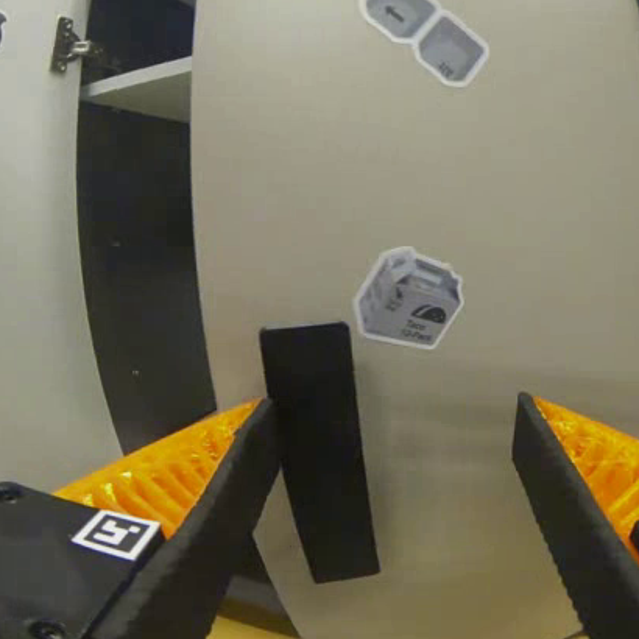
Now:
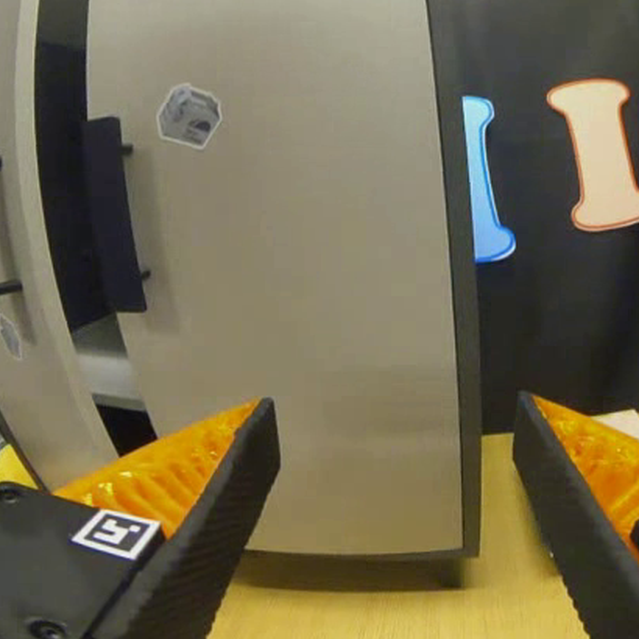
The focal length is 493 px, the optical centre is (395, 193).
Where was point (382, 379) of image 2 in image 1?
hidden
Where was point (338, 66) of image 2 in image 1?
[595, 221]
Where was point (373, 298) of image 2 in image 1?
hidden
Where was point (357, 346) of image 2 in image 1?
hidden
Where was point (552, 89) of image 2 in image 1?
out of view
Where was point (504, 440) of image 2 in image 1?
hidden
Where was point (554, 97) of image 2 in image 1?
out of view
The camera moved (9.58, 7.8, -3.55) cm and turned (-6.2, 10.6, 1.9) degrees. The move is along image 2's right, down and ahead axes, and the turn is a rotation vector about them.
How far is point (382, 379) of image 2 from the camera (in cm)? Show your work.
Match in image 1: hidden, so can't triangulate
Depth by eye ≈ 32.9 cm
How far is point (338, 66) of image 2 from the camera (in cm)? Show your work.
Match in image 1: (595, 221)
Lens distortion: too large to triangulate
Depth by eye ≈ 30.3 cm
